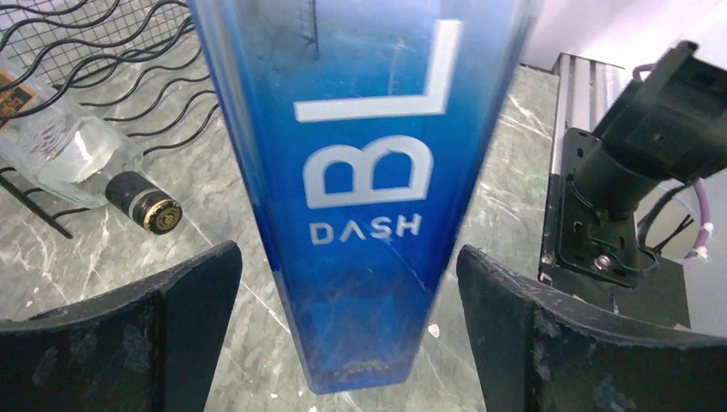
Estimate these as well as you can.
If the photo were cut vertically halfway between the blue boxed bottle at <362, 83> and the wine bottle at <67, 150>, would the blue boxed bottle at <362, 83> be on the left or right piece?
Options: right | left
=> right
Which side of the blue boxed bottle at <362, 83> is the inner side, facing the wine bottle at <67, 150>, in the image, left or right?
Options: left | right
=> left
